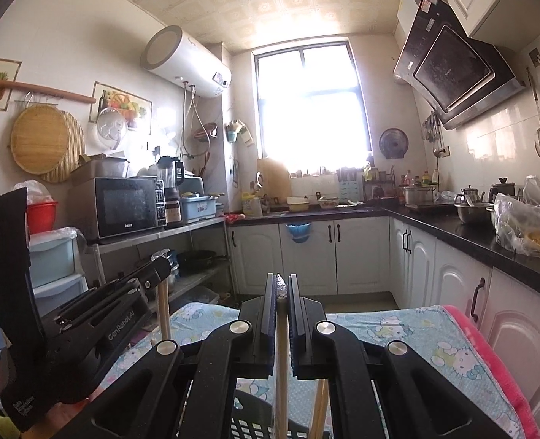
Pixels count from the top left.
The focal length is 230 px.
Find the distance between point 327,223 and point 426,167. Measure in centimeters.

About 119 cm.

Let me know the depth of point 431,250. Measure in centimeters.

About 78 cm.

depth of point 250,207
Measure in centimeters.

About 217 cm.

Find the distance between point 426,167 and the camera. Measure in centimeters.

About 181 cm.

